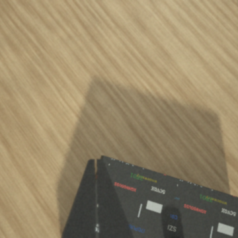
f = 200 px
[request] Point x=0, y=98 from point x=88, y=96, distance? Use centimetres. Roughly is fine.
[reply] 13 cm
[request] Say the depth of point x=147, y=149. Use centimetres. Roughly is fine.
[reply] About 29 cm from the camera.
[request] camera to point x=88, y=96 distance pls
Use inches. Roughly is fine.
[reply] It's about 12 in away.
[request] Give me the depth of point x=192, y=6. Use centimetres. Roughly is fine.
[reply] Depth: 34 cm.
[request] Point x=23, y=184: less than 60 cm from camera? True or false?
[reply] True
